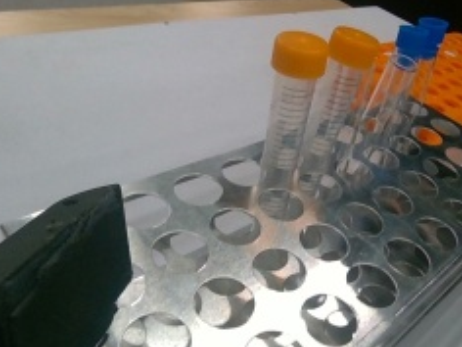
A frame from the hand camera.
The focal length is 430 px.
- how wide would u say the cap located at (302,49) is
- 20 mm.
